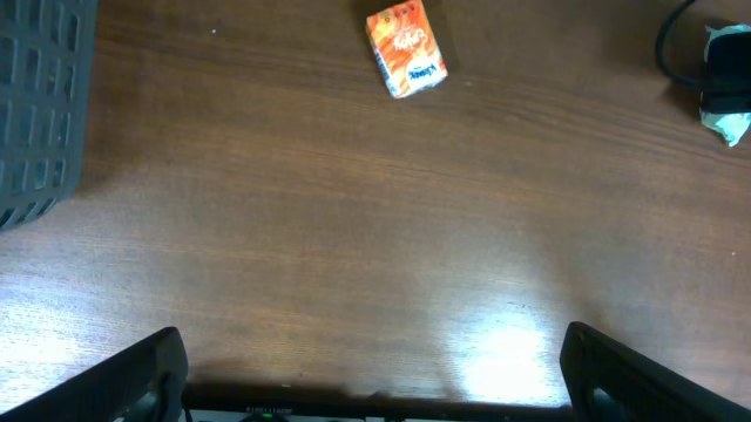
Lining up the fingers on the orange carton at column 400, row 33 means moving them 22 mm right and 66 mm up.
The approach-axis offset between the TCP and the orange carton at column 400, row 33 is 305 mm.
